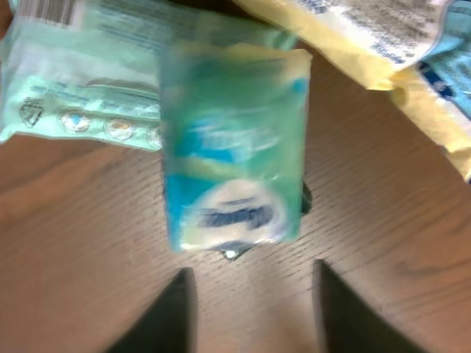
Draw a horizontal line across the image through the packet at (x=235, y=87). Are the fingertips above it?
no
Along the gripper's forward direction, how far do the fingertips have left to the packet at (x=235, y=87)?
2.5 centimetres
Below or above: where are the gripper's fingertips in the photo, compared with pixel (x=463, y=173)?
below
